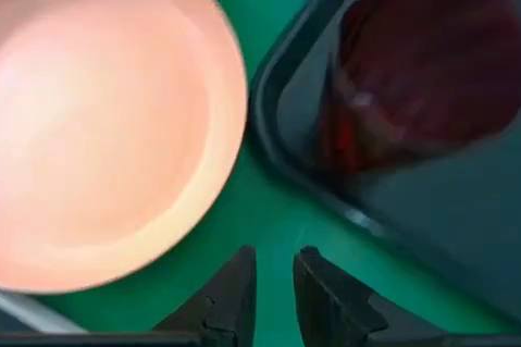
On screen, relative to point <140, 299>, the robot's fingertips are higher.
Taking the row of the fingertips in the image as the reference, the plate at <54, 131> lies above it.
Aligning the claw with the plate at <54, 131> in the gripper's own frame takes 0.157 m left and 0.013 m up.
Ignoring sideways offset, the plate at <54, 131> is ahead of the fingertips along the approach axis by 0.177 m.
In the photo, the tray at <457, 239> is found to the right of the gripper.
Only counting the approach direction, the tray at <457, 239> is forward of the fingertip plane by 0.144 m.
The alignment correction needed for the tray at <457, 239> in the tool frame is 0.153 m right and 0.064 m down.
